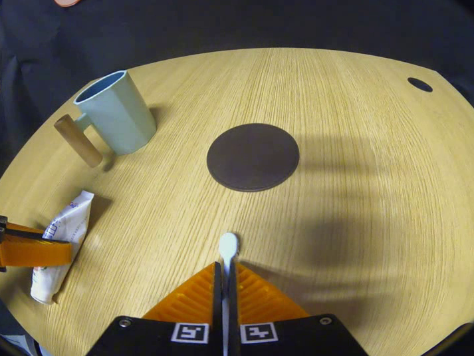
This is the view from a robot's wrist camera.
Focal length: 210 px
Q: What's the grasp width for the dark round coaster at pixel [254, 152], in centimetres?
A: 8.4 centimetres
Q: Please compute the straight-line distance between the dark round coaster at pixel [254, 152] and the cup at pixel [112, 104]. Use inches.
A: 6.0 inches
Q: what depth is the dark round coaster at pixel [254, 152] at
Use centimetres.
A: 19.2 centimetres
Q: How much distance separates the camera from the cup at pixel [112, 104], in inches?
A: 7.2 inches
